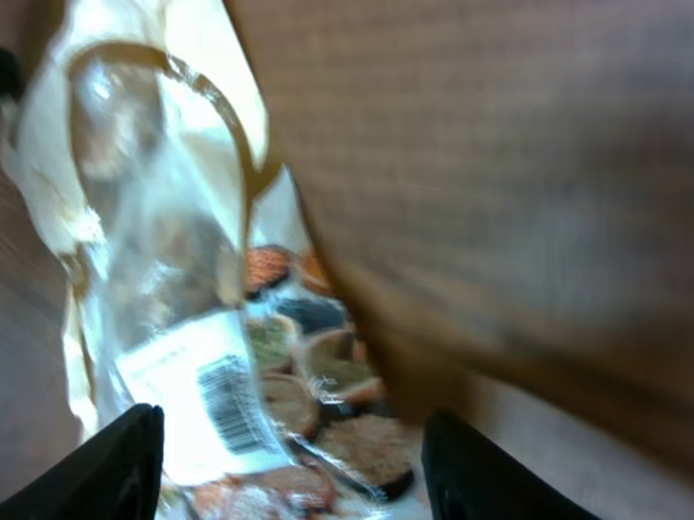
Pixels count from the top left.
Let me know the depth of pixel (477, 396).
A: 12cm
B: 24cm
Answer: A
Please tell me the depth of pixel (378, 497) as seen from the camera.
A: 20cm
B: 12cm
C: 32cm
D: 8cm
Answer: B
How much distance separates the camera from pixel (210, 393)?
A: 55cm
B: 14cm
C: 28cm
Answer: B
